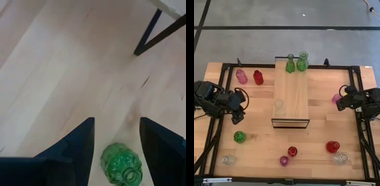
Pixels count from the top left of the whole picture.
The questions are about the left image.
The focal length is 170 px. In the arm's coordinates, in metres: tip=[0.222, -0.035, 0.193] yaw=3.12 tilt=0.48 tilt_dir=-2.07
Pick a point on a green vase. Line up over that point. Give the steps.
Green vase: pixel (121, 164)
Where the gripper would land: (81, 113)
Error right in the image ≈ 0.057 m
Error up in the image ≈ -0.081 m
Image right, in the arm's axes = (cos(yaw), sin(yaw)) = (cos(3.12), sin(3.12)) = (-1.000, 0.022)
Image up, in the arm's axes = (-sin(yaw), cos(yaw)) = (-0.022, -1.000)
Move = error right · image right + error up · image up = 0.057 · (-1.000, 0.022) + (-0.081) · (-0.022, -1.000) = (-0.055, 0.082) m
New position = tip + move = (0.222, -0.035) + (-0.055, 0.082) = (0.167, 0.047) m
Length of the move = √((-0.055)² + 0.082²) = 0.099 m
Lined up to begin with (within 0.02 m)? 0.099 ≥ 0.02, so no
